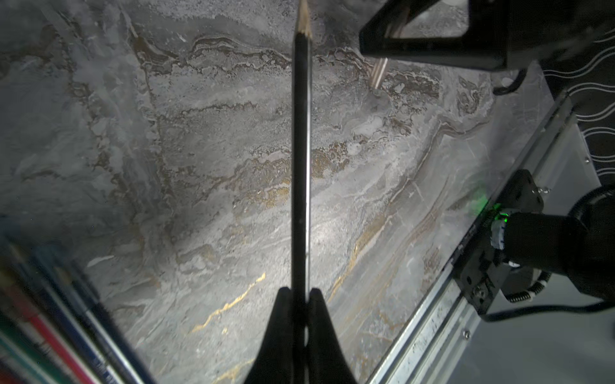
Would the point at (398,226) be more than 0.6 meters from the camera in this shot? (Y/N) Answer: N
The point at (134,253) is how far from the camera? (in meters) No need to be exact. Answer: roughly 0.15 meters
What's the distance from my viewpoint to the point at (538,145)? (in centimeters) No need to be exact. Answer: roughly 34 centimeters
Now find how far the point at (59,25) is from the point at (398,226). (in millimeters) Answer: roughly 312 millimeters
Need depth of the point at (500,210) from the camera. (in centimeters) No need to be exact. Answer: roughly 28 centimeters
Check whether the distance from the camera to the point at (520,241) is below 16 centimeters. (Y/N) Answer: N
